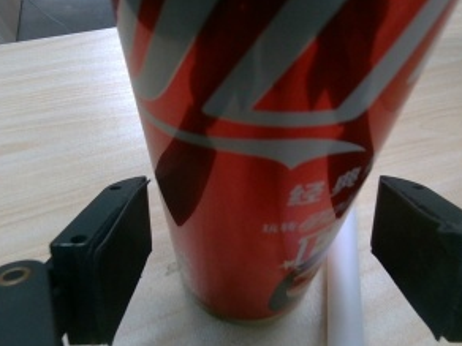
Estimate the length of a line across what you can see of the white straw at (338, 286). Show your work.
Physical size ≈ 1.4 cm
Opposite edges: (325, 287), (360, 286)
Size in pixels = √((360 − 325)² + (287 − 286)²) = 35 px
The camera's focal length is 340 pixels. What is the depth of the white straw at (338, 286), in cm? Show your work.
Depth = focal length × physical size / size in pixels = 340 × 1.4 / 35 = 13.6 cm
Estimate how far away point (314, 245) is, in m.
0.085
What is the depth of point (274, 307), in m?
0.113
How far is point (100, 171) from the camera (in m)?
0.171
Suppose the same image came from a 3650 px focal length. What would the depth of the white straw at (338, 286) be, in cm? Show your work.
Depth = focal length × physical size / size in pixels = 3650 × 1.4 / 35 = 146.0 cm
